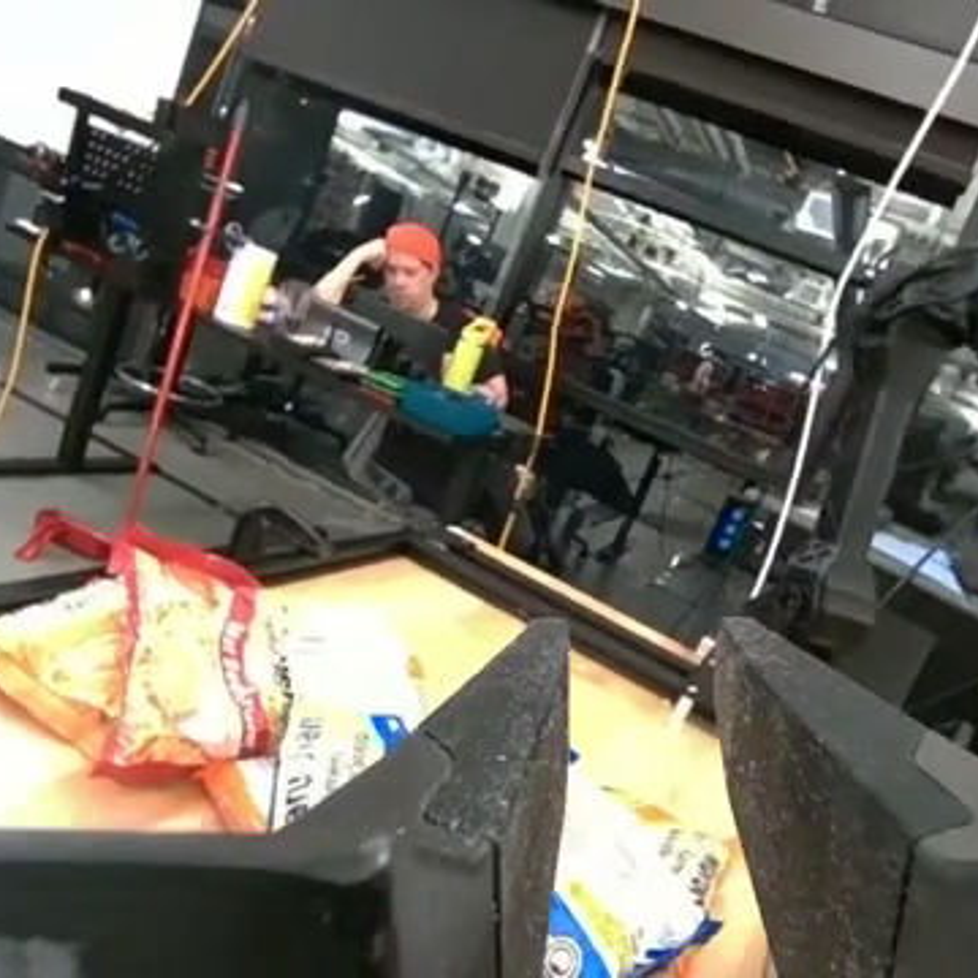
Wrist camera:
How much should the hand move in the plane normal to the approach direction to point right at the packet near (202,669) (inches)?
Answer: left by 7.2 inches; down by 6.6 inches
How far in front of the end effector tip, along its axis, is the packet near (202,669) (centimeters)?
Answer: 27.4 centimeters
